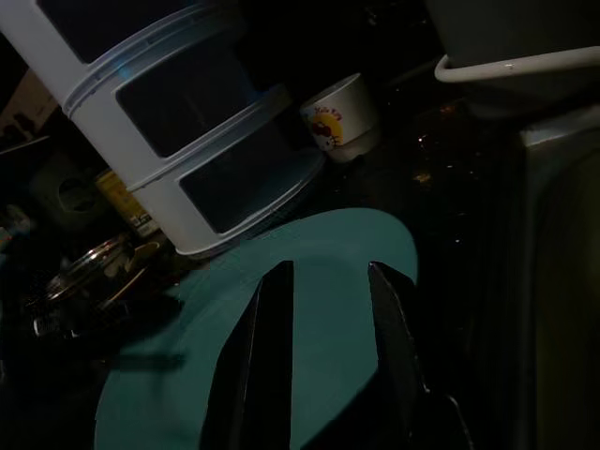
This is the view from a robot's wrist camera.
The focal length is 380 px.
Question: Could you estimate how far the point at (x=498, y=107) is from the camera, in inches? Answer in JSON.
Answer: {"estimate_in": 12.9}

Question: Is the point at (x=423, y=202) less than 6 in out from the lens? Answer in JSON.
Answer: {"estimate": false}

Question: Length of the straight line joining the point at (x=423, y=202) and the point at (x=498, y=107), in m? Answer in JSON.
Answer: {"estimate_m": 0.120}

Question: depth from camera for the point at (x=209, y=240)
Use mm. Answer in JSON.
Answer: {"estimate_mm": 430}

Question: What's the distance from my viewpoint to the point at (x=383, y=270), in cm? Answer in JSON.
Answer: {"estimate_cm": 10.3}

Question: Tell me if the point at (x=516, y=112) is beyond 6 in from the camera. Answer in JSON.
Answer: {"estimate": true}

